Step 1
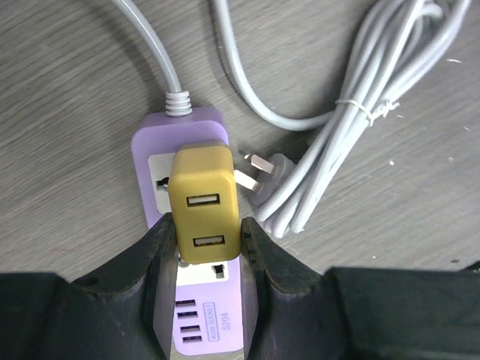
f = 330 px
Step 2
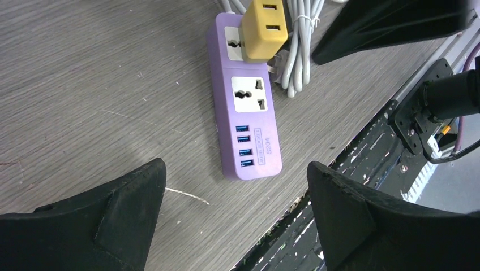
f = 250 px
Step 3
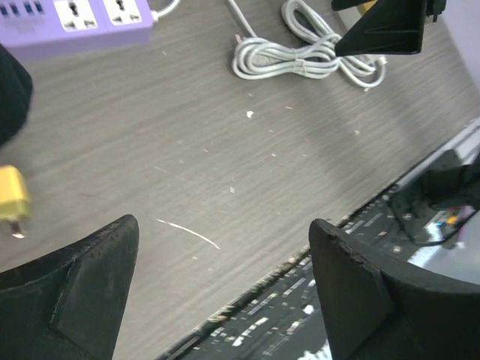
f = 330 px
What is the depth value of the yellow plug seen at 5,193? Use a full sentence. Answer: The distance between the camera and the yellow plug seen at 5,193 comes out to 267 millimetres.
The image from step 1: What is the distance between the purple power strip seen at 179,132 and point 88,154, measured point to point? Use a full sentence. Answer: The real-world distance between the purple power strip seen at 179,132 and point 88,154 is approximately 69 millimetres.
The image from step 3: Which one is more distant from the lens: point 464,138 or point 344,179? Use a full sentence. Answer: Out of point 464,138 and point 344,179, the one further from the camera is point 464,138.
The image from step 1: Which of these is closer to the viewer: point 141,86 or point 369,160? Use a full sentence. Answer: Looking at point 141,86 and point 369,160, the camera sits closer to point 141,86.
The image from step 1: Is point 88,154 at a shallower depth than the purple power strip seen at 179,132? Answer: nope
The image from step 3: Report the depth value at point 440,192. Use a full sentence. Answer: Measured from the camera, point 440,192 is 505 millimetres away.
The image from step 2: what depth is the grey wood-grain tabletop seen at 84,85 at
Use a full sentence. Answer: Relative to the camera, the grey wood-grain tabletop seen at 84,85 sits at a depth of 200 millimetres.
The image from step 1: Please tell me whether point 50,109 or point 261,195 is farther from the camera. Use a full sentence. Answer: Of point 50,109 and point 261,195, the one sitting further away is point 261,195.
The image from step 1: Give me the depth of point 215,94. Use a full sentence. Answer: The camera is separated from point 215,94 by 194 millimetres.
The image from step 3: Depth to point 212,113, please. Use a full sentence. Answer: Relative to the camera, point 212,113 sits at a depth of 405 millimetres.
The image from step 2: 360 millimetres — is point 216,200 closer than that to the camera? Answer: yep
